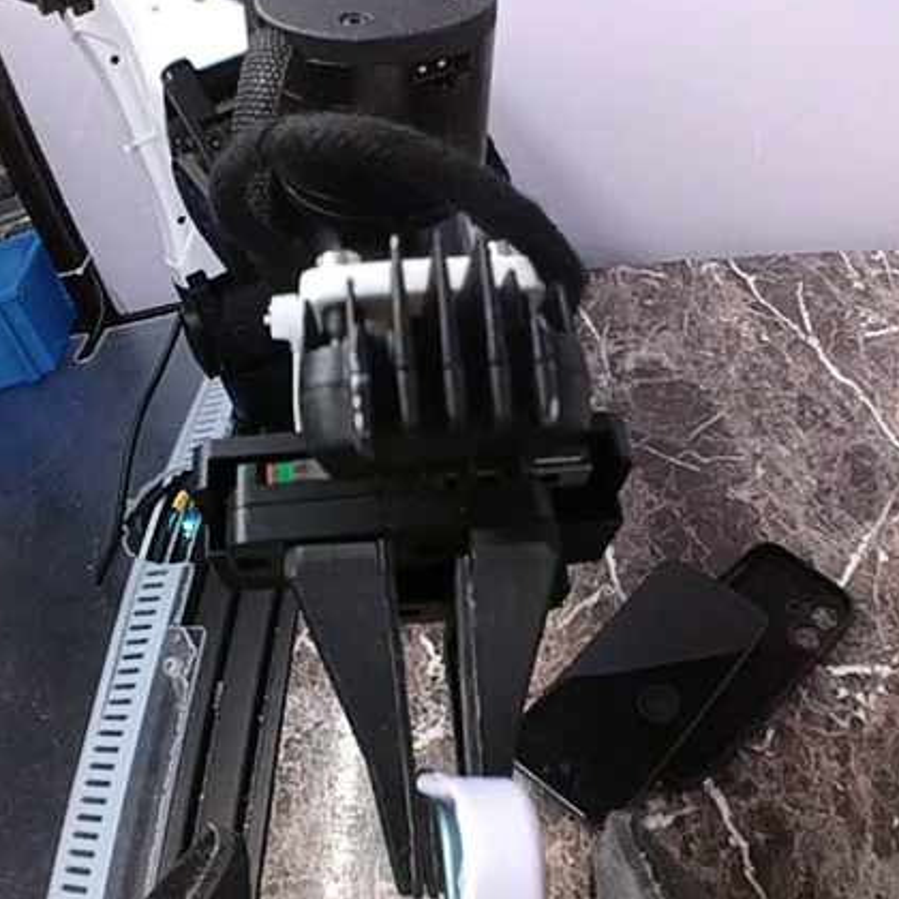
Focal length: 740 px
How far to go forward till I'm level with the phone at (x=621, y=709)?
about 19.9 cm
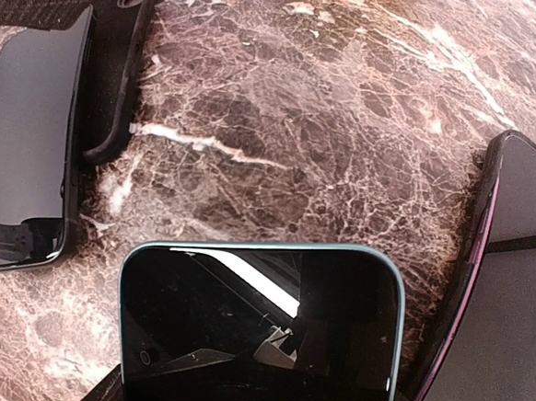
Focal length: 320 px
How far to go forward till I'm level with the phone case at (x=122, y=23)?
about 11.4 cm
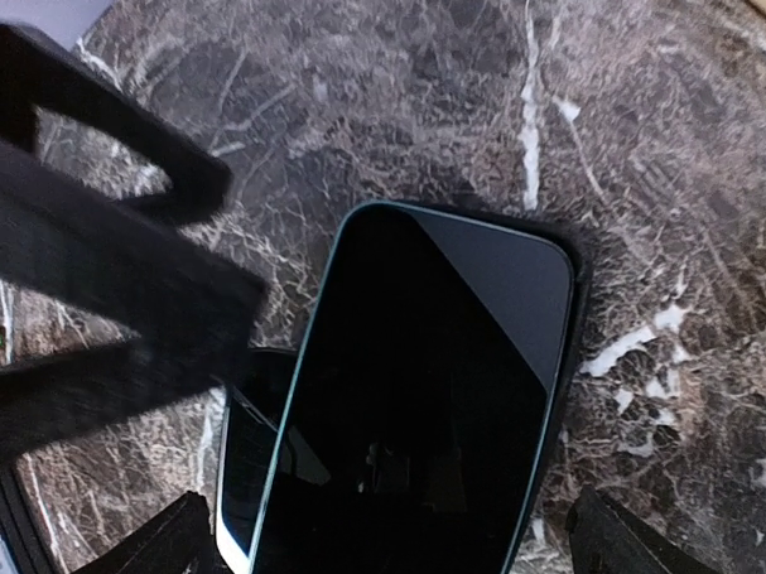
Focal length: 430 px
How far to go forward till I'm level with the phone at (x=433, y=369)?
about 3.8 cm
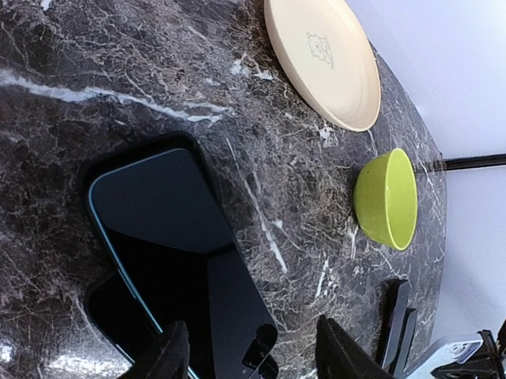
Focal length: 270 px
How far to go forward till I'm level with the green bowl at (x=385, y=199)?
about 14.7 cm
